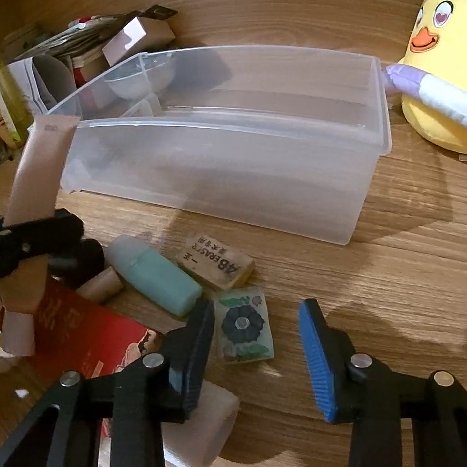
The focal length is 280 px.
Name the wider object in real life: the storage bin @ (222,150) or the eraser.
The storage bin.
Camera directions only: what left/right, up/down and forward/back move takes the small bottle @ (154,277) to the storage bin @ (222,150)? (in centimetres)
Right 3.9 centimetres, up 6.5 centimetres, back 1.2 centimetres.
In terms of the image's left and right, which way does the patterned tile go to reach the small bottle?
Left.
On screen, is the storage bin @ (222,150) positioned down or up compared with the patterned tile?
Up.
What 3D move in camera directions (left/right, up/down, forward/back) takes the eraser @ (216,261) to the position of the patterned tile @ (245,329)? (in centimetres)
Right 1.6 centimetres, down 3.0 centimetres, back 2.6 centimetres.
